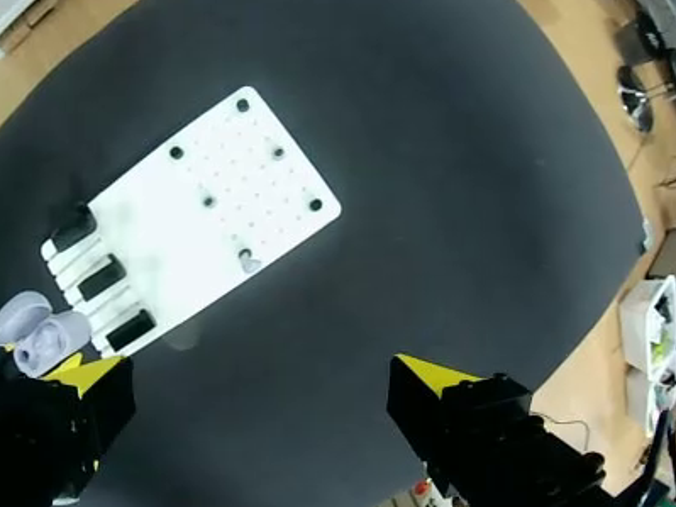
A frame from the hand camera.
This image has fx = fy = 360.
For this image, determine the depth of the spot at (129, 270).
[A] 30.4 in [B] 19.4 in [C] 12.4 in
C
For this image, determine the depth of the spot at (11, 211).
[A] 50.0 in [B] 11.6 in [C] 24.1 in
B
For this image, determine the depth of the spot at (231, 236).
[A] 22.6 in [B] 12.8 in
B
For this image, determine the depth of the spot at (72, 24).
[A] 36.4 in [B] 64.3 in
A
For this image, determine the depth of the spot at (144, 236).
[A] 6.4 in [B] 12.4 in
B
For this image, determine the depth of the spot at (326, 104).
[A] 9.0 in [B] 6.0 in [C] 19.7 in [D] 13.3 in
D
